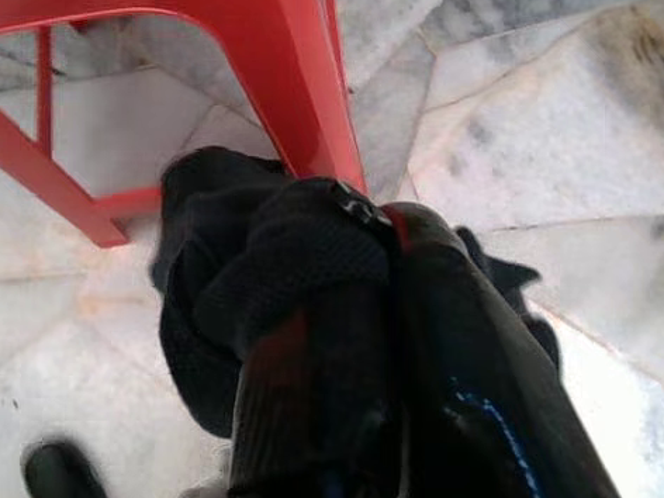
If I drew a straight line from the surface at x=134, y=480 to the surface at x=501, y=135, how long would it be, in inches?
roughly 22.4 inches
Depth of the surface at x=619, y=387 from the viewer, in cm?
I'd estimate 62.6 centimetres.
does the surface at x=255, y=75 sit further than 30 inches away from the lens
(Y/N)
N
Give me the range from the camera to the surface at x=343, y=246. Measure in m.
0.070 metres from the camera.
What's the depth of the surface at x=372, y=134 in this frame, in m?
Its depth is about 0.678 metres.
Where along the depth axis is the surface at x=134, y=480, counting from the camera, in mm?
The camera is 617 millimetres from the surface at x=134, y=480.
